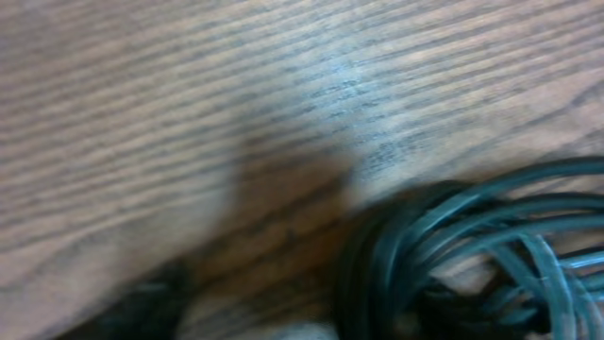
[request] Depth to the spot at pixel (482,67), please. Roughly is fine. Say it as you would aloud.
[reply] Ten centimetres
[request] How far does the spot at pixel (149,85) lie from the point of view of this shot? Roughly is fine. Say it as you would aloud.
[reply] Ten centimetres
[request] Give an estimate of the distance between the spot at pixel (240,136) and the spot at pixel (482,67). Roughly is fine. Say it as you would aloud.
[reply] Eight centimetres
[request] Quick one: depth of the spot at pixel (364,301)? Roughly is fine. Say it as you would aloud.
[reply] Nine centimetres
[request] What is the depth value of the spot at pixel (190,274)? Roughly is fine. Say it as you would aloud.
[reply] Ten centimetres
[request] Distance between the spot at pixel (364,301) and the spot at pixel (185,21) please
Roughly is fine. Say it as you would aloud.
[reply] Ten centimetres
